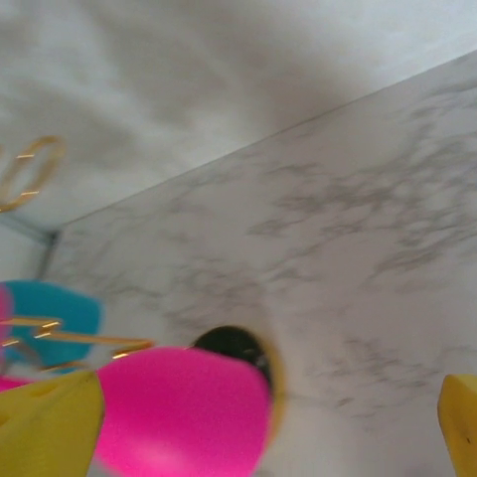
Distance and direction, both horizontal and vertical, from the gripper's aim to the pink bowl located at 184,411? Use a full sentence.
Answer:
Aligning the claw with the pink bowl located at 184,411 in the tool frame takes 45mm to the left and 93mm down.
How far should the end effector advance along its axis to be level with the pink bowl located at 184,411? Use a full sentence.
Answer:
Counting only the direction the gripper points, the pink bowl located at 184,411 is ahead of the jaw tips by 77mm.
